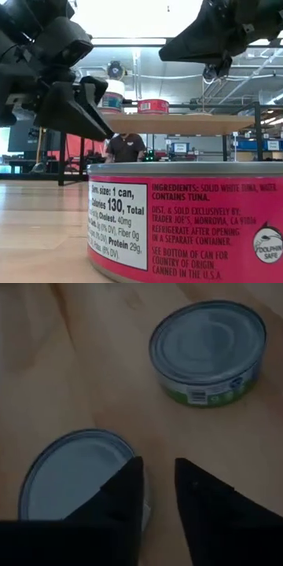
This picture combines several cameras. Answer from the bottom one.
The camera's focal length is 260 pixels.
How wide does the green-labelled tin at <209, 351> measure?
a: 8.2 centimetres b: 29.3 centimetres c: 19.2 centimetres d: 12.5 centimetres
a: 8.2 centimetres

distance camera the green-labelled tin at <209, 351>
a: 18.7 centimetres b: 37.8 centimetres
a: 18.7 centimetres

